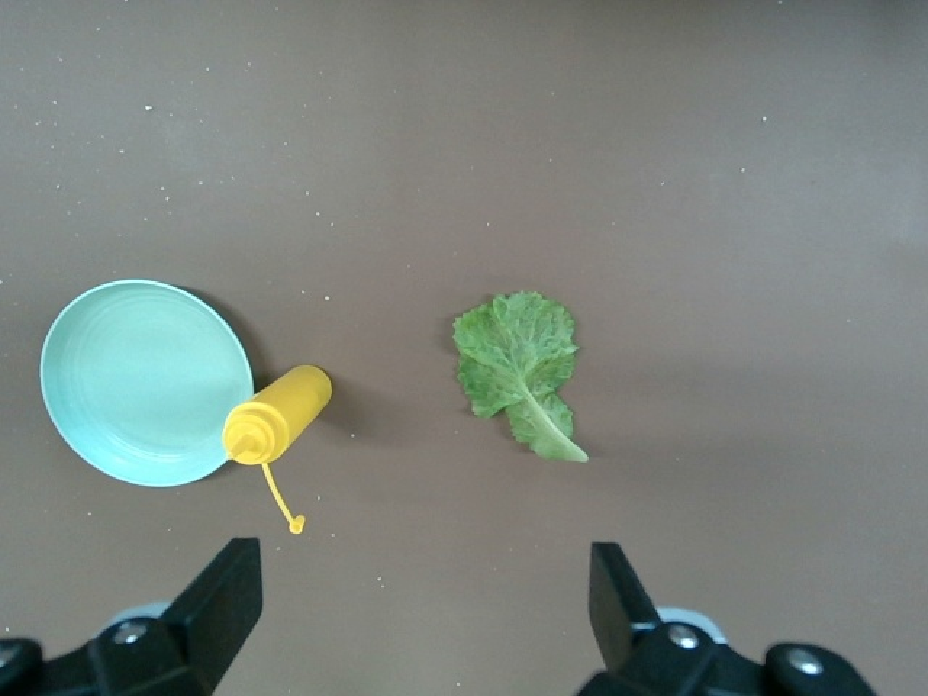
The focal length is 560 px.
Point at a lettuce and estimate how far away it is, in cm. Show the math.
Pixel: (514, 341)
Edge pixels: (511, 294), (525, 443)
Size in the image = sqrt((525 - 511)^2 + (443 - 294)^2) = 150 px
Physical size ≈ 14.0 cm
Distance from the camera = focal length * physical size / size in the image = 560 * 14.0 / 150 = 52.3 cm
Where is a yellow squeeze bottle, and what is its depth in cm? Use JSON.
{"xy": [266, 424], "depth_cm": 39.2}
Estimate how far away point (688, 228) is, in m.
0.509
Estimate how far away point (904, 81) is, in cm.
48.5
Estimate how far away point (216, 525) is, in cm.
57.1
